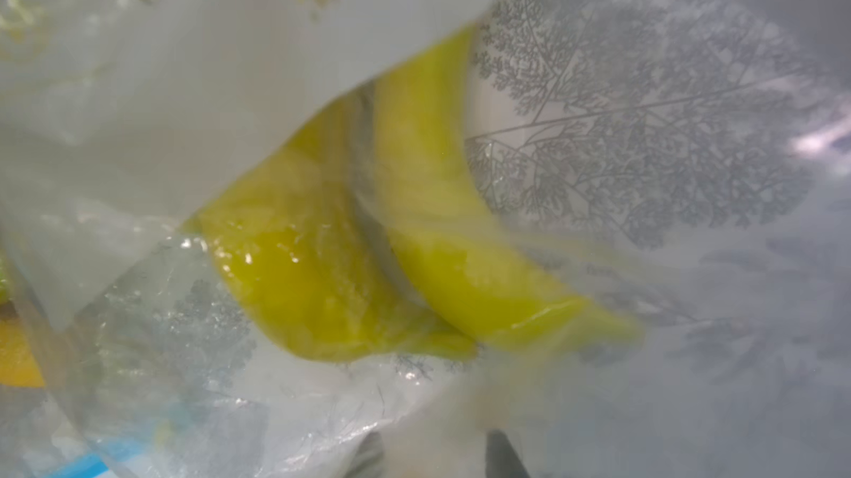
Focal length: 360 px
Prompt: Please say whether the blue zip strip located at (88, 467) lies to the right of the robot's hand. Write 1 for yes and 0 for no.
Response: 0

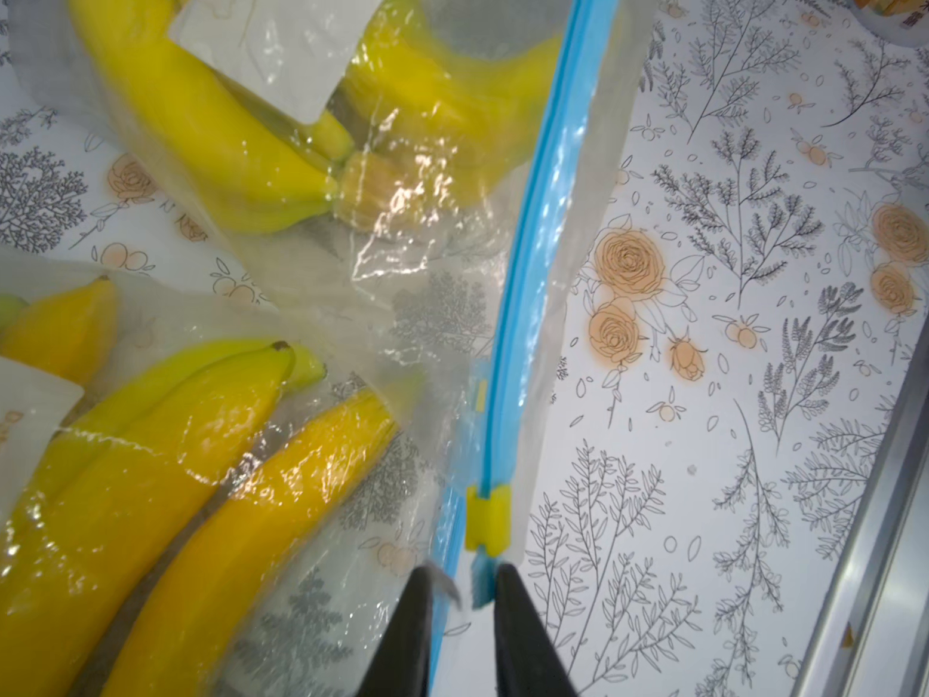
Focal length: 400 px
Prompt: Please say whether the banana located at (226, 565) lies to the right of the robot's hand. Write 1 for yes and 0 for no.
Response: 0

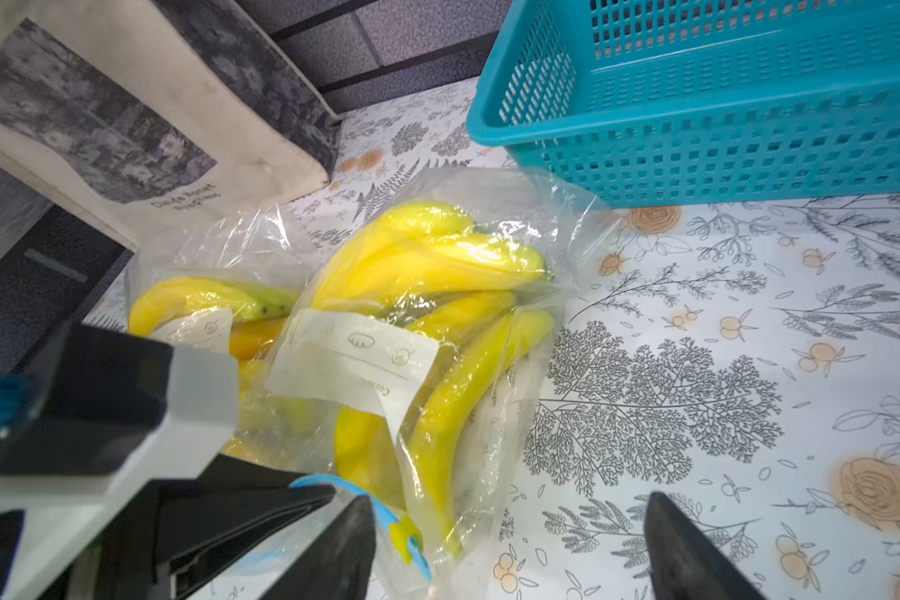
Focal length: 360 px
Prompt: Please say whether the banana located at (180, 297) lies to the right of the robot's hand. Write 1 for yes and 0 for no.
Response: 0

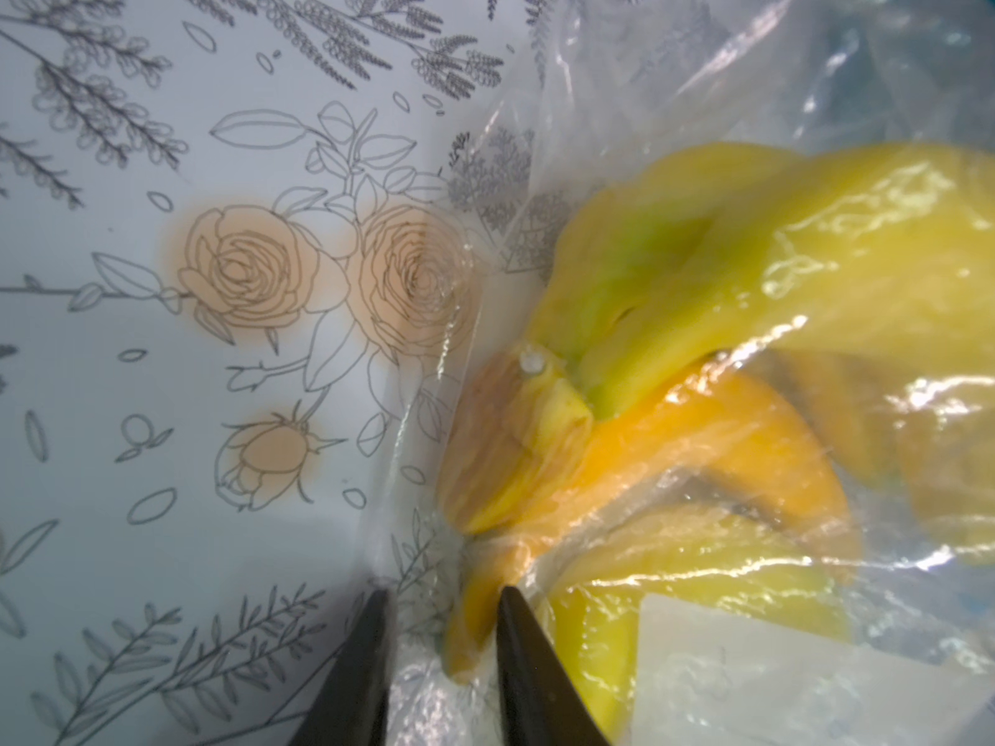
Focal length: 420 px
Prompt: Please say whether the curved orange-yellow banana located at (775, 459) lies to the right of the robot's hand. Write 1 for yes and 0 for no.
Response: 1

